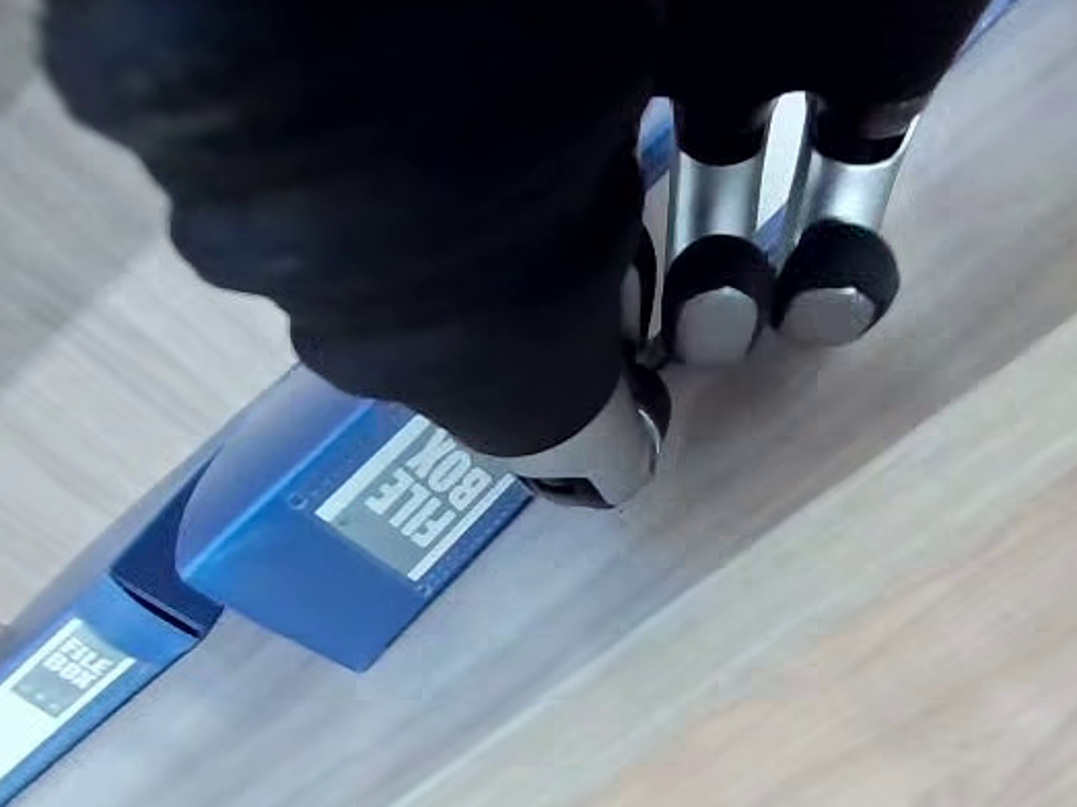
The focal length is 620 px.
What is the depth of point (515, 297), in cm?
6.3
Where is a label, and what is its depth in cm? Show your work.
Location: (417, 497)
Opposite edges: (372, 455), (458, 538)
Size in pixels = √((458 − 372)² + (538 − 455)²) = 120 px
Real size ≈ 3.1 cm
Distance from the camera = focal length × real size / size in pixels = 620 × 3.1 / 120 = 16.0 cm
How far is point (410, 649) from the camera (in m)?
0.16
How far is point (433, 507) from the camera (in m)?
0.15
